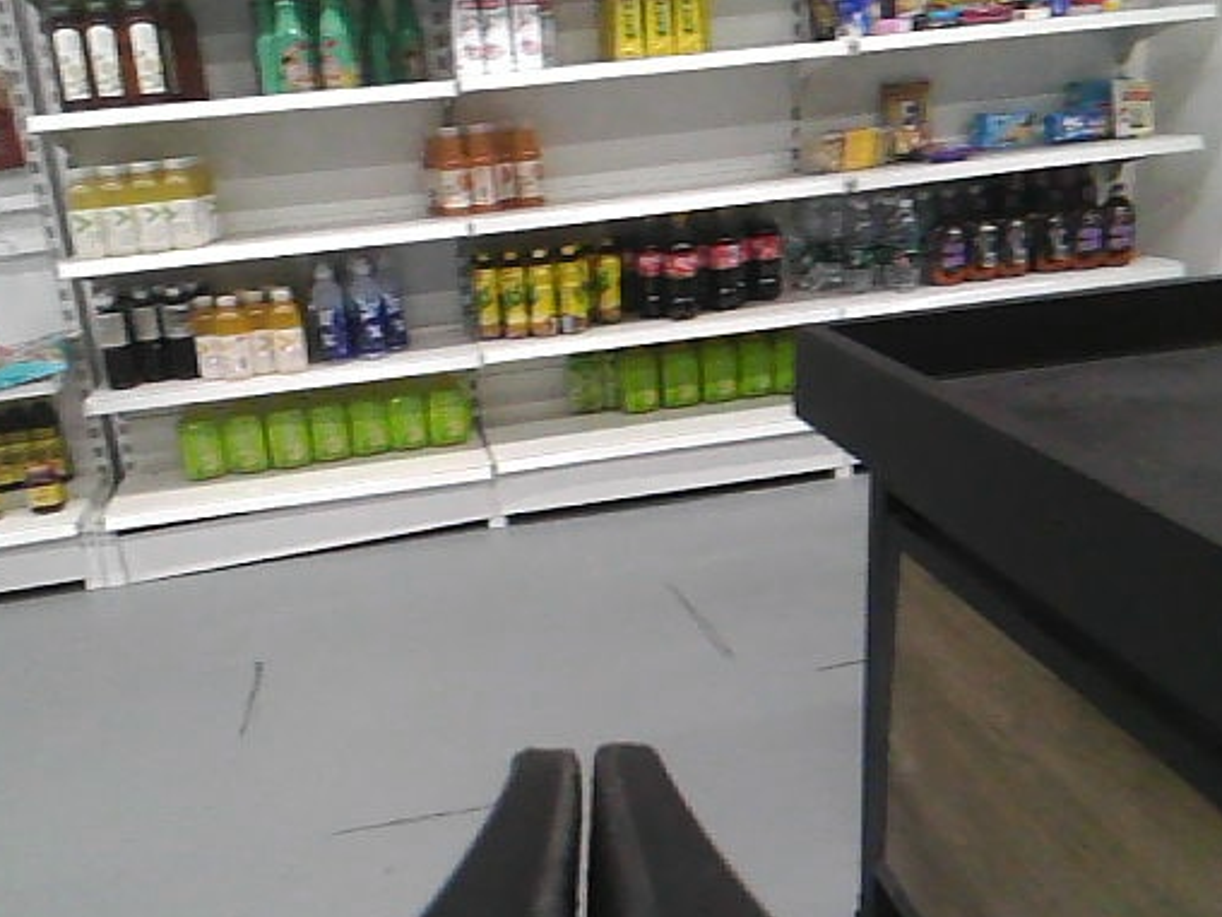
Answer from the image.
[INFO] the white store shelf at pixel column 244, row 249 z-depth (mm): 2608
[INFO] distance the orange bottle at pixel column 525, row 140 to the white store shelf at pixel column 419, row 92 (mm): 299
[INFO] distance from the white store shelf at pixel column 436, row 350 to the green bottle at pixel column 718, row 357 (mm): 725
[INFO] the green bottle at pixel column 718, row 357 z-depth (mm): 3031
